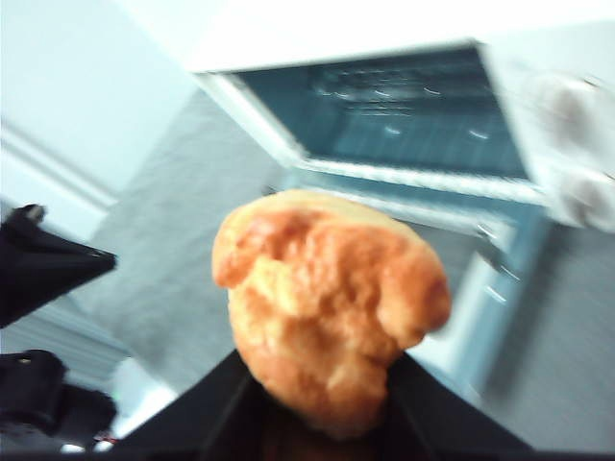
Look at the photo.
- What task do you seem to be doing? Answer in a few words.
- Moving a food item near an oven
- What's the camera depth reading for the open oven @ (x=405, y=116)? Round it.
- Depth: 48 cm.
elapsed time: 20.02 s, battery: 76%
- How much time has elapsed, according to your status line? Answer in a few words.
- 20.02 s
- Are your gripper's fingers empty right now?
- No, they're holding something.
- What distance is there between the open oven @ (x=405, y=116) and the golden-orange bread @ (x=327, y=303)? Round it.
- I get 43 cm.
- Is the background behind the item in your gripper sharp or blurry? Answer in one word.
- Blurry
